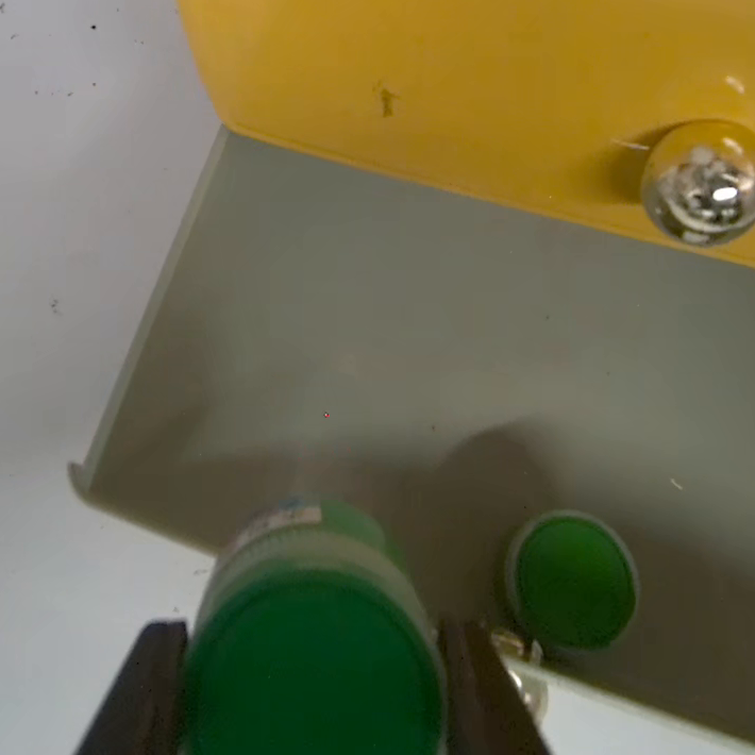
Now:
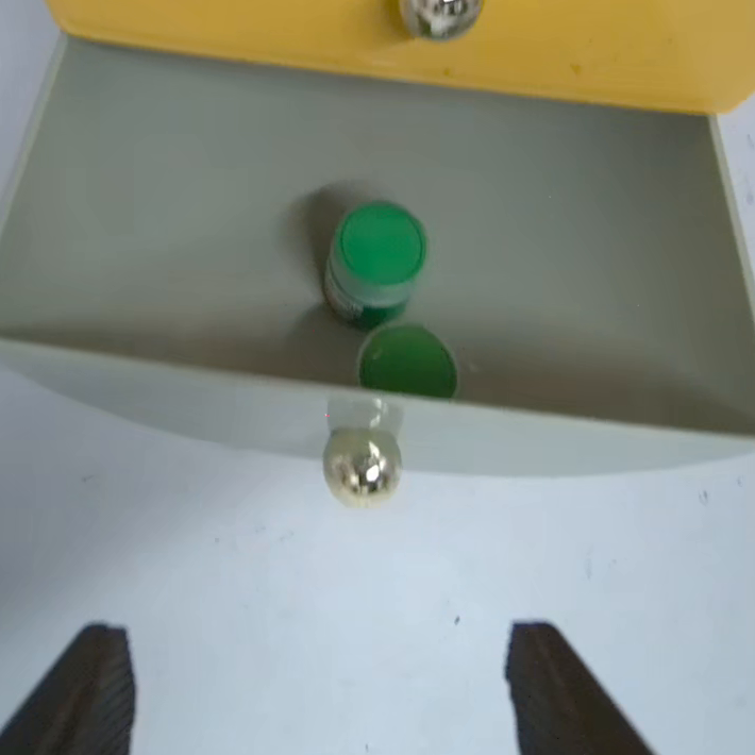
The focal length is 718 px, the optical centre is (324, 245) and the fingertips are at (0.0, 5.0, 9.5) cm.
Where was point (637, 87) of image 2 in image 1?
out of view
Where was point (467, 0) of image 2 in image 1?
[742, 203]
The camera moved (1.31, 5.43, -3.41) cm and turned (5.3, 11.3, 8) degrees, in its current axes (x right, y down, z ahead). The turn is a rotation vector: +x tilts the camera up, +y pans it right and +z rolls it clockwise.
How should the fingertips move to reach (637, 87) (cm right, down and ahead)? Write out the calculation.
Same point in image 1: out of view, so can't triangulate
Depth by eye ≈ 21.7 cm
Right of the camera ≈ 9.5 cm
Down from the camera ≈ -4.5 cm
From the fingertips = (right, down, depth) - fingertips = (9.5, -4.5, 21.7) - (0.0, 5.0, 9.5) = (9.5, -9.5, 12.2) cm
Is that point where the fingertips would close? no
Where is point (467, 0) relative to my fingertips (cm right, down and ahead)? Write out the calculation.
Same point in image 1: (742, 203)
Lens distortion: small
With the camera's turn undone = (742, 203) rotated by (-5.3, -11.3, -8) degrees = (565, 227)
Parallax in y = 227 - 0 = 227 px
Pixels from centre = 227 - 245 = -18 px
Depth = (focal length × move down - pixels from centre × move ahead) / parallax = (718 × 5.43 - (-18) × (-3.41)) / 227 = (3898.74 - 61.38) / 227 = 3837.36 / 227 = 16.9 cm
Right of the camera ≈ 3.4 cm
Down from the camera ≈ -5.4 cm
From the fingertips = (right, down, depth) - fingertips = (3.4, -5.4, 16.9) - (0.0, 5.0, 9.5) = (3.4, -10.4, 7.4) cm
Is that point where the fingertips would close? no
